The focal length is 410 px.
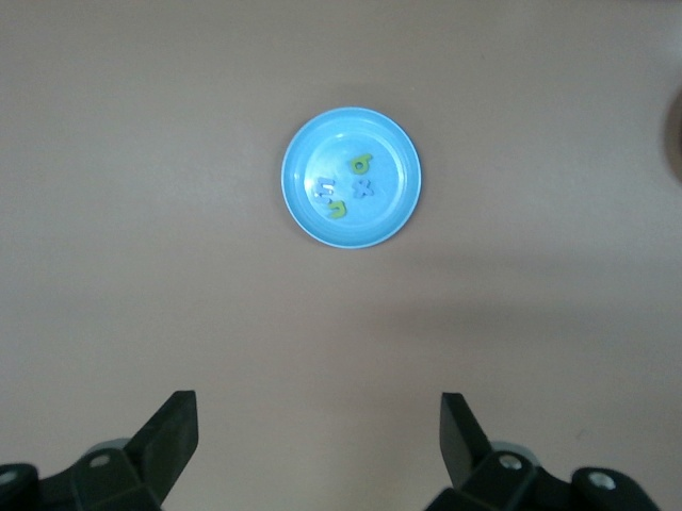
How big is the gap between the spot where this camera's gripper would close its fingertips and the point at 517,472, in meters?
0.084

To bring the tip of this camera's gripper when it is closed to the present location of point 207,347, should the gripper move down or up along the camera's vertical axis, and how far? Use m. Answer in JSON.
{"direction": "down", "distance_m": 0.075}

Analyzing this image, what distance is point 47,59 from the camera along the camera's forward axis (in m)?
0.600

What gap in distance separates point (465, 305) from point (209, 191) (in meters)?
0.425

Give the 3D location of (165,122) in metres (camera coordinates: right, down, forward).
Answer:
(-0.265, -0.203, 0.608)

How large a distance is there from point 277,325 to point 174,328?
6.40 inches

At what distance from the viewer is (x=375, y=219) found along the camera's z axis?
612 mm

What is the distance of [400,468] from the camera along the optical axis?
0.664 meters

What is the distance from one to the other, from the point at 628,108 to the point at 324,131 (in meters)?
0.445

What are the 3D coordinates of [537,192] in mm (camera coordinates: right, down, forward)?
(288, -101, 613)

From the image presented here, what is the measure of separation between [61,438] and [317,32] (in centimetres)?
75.2

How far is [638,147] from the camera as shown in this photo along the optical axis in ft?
1.981

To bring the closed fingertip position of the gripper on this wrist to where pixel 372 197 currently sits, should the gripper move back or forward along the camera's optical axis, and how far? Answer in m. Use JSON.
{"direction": "forward", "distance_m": 0.446}

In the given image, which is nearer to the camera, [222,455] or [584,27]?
[584,27]

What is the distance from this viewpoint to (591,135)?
23.74 inches

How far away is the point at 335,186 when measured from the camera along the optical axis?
60.9cm

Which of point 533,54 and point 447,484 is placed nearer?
point 533,54

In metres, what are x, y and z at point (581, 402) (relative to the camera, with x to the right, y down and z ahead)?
(0.375, 0.227, 0.649)

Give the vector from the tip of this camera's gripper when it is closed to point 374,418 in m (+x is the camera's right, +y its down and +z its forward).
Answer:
(0.058, 0.191, 0.491)

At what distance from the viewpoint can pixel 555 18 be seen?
1.921 feet

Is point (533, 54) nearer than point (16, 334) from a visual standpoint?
Yes

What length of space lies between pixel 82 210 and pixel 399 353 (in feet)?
1.748

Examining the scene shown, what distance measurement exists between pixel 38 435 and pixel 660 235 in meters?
1.026

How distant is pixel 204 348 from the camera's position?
25.43 inches

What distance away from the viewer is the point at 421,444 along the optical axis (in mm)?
659
